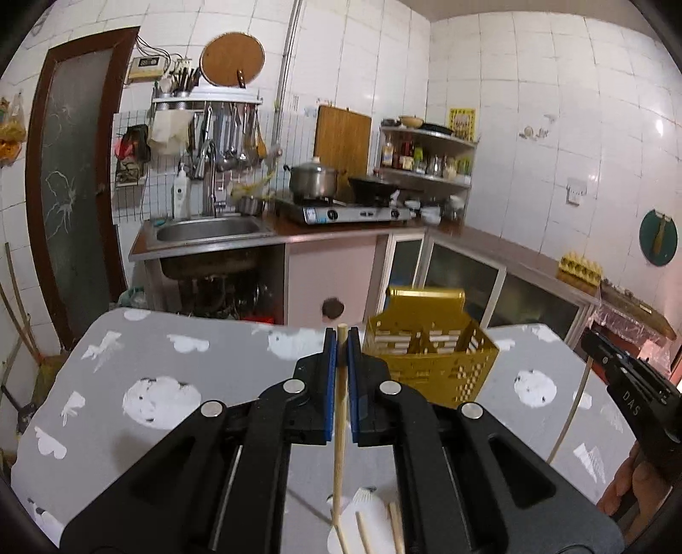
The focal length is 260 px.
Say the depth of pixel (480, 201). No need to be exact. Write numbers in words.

six feet

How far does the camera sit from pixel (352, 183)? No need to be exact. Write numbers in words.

five feet

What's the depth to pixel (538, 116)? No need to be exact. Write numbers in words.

four feet

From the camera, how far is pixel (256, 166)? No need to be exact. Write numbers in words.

four feet

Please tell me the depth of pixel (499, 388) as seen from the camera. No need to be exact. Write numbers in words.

one foot

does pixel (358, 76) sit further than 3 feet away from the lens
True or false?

true

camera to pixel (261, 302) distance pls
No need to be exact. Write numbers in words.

four feet

